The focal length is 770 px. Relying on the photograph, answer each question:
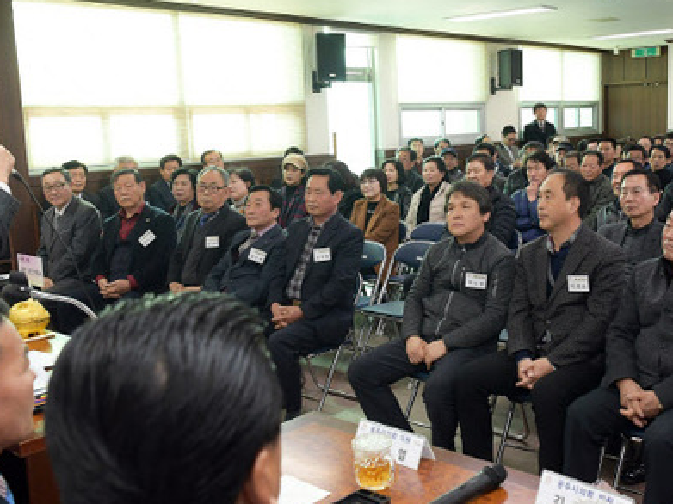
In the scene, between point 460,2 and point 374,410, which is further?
point 460,2

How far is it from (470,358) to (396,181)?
4727 mm

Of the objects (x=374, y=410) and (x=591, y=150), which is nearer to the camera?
(x=374, y=410)

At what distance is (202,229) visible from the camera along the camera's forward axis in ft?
17.0

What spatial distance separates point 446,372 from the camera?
333cm

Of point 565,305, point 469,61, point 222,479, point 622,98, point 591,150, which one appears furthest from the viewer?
point 622,98

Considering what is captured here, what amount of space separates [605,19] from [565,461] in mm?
9519

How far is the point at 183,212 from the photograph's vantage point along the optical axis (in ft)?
20.8

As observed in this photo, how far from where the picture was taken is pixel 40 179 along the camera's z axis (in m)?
7.78

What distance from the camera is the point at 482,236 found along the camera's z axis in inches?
145

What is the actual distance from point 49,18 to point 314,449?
6820 millimetres

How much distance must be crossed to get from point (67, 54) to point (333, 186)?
4.62m

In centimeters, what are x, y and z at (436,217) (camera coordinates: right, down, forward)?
(89, -31, 682)

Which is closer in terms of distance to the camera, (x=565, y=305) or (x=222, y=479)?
(x=222, y=479)

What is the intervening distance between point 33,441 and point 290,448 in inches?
27.8

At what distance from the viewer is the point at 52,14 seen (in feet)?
25.6

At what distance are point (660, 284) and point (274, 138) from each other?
736cm

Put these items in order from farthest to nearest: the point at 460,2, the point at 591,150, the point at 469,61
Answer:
the point at 469,61 → the point at 460,2 → the point at 591,150

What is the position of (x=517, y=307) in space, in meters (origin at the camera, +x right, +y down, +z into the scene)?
(0.81, 0.25, 3.40)

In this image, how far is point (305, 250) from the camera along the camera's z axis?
14.8 ft

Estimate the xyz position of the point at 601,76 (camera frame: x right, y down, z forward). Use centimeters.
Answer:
(567, -376, 1620)

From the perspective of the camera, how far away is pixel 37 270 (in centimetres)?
399

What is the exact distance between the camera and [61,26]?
7892 mm
